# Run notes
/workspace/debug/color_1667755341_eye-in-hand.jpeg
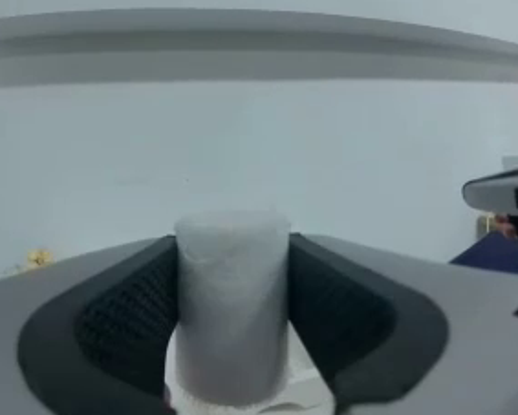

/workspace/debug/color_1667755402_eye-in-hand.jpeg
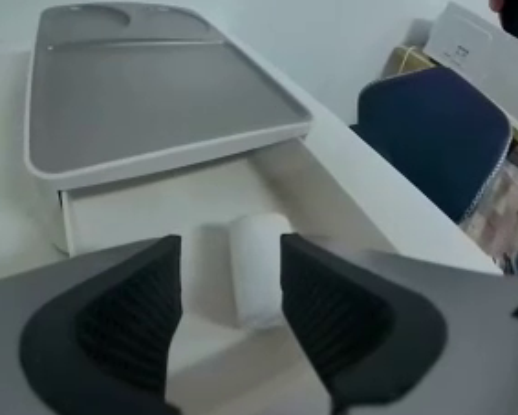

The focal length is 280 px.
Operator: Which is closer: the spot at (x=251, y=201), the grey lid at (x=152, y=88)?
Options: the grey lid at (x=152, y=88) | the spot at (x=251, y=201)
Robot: the grey lid at (x=152, y=88)
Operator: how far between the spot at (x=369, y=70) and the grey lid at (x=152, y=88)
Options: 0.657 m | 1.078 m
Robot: 1.078 m
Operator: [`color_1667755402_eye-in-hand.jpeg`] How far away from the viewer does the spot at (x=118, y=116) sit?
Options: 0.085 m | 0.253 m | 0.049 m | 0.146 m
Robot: 0.146 m
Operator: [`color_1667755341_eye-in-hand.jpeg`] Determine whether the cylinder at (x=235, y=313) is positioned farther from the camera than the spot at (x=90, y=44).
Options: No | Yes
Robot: No
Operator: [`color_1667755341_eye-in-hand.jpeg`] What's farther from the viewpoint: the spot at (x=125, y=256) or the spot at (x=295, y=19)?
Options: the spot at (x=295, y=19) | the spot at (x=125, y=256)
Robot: the spot at (x=295, y=19)
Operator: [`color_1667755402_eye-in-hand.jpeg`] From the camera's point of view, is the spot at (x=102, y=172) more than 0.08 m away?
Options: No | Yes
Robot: Yes
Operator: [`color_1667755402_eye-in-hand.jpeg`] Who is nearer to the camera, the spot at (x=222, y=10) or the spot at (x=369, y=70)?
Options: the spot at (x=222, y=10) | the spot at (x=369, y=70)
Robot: the spot at (x=222, y=10)
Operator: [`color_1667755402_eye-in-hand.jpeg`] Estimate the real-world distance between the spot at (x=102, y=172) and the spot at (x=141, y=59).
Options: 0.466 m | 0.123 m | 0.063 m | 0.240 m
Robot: 0.123 m
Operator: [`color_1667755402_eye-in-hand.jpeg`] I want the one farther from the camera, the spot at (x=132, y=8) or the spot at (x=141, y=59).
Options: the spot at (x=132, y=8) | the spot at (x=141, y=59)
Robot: the spot at (x=132, y=8)
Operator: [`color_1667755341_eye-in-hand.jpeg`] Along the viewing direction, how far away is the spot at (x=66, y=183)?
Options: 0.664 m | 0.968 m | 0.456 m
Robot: 0.664 m
